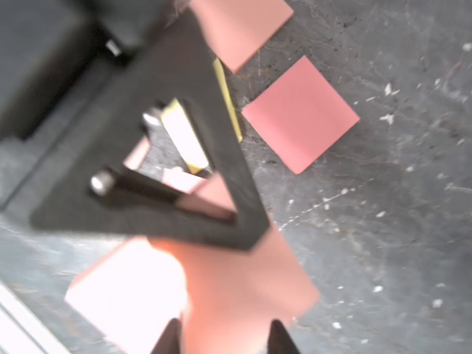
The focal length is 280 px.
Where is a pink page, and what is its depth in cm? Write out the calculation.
Pixel: (299, 114)
Edges: (268, 144), (332, 87)
Apparent span = sqrt((332 - 268)**2 + (144 - 87)**2) = 86 px
Actual span ~ 7.6 cm
Depth = focal length * actual span / apparent span = 280 * 7.6 / 86 = 24.7 cm
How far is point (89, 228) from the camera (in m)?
0.075
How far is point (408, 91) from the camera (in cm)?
25.0
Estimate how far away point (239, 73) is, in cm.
26.2
